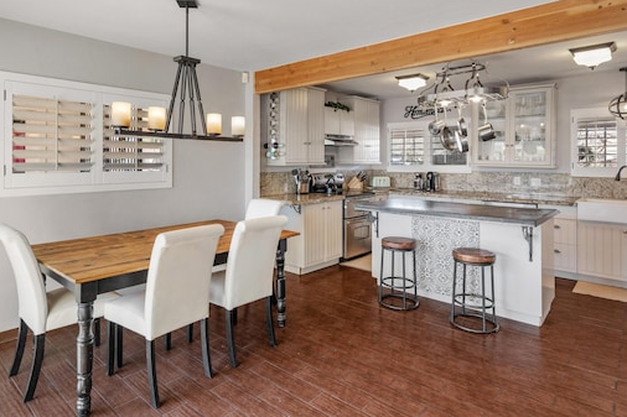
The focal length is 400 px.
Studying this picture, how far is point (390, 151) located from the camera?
6.68 metres

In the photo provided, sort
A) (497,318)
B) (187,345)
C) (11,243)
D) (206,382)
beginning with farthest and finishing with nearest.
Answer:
(497,318)
(187,345)
(206,382)
(11,243)

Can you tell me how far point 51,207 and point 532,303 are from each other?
4.06 m

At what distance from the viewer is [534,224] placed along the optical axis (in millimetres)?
3221

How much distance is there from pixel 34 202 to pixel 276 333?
87.3 inches

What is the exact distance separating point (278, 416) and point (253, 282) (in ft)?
2.97

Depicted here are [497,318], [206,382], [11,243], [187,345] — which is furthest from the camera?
[497,318]

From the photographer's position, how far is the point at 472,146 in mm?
5735

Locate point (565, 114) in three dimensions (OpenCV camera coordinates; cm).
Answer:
(313, -119, 517)

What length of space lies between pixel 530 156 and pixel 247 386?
15.0 feet

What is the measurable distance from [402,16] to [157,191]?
2.70m

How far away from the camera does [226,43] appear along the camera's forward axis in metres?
3.51

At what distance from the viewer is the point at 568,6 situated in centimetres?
268

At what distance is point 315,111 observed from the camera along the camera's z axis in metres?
5.22

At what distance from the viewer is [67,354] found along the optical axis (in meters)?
2.79

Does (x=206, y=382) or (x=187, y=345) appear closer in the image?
(x=206, y=382)

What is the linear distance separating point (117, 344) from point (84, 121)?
1893 millimetres

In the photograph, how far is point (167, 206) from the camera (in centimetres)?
394

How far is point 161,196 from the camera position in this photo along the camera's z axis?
12.7ft

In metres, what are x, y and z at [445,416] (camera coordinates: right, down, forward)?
(0.71, 1.13, 2.29)

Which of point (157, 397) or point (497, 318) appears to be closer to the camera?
point (157, 397)

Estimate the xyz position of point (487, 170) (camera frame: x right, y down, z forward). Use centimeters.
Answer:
(245, -56, 582)

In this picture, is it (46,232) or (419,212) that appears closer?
(46,232)
